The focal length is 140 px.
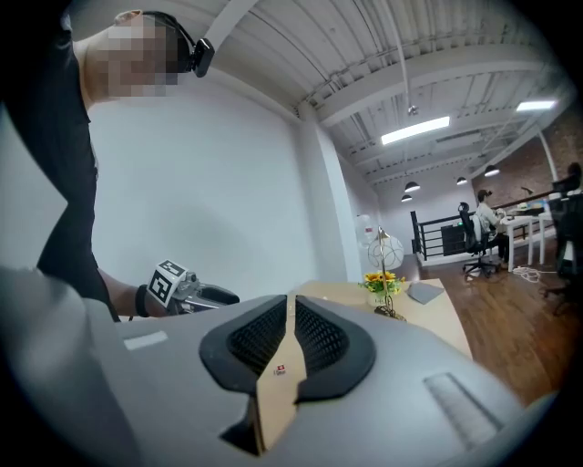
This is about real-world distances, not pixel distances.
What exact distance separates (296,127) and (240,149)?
42.71 inches

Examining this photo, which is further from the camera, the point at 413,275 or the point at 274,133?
the point at 413,275

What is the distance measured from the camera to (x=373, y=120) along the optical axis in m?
1.884

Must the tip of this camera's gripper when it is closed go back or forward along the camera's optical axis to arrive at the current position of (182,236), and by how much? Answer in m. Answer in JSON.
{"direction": "forward", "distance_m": 0.468}

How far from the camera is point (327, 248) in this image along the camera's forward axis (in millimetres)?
1388

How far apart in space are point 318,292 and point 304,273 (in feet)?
0.946

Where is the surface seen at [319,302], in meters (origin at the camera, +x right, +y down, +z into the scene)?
(0.020, 0.054, 0.095)

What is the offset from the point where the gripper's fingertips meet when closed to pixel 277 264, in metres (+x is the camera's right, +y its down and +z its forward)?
(-0.104, 0.199, 0.883)

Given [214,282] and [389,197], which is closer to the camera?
[214,282]

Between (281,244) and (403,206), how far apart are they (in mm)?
5172

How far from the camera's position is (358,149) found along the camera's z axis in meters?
2.807

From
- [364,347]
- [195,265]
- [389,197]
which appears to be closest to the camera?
[364,347]

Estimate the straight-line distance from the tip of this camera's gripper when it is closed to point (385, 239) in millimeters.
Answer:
460

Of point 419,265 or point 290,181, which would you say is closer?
point 290,181

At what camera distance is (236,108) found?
907 millimetres

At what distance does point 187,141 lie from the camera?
0.618 metres

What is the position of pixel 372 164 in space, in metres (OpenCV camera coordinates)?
(2.472, -2.052, 3.696)

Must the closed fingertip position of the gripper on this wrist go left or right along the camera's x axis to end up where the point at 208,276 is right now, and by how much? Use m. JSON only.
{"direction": "left", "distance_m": 0.434}

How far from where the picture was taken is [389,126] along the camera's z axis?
77.53 inches

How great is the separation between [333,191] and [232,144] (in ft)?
3.384

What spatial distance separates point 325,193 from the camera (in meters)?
1.384

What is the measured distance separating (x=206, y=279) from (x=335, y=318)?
75.3 cm

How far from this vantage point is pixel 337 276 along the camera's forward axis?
1.329m

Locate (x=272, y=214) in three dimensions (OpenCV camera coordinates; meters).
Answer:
(-0.150, -0.121, 1.037)

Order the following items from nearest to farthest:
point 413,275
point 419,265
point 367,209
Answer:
point 413,275, point 419,265, point 367,209

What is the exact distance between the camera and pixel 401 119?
1742mm

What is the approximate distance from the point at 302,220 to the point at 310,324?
122.9cm
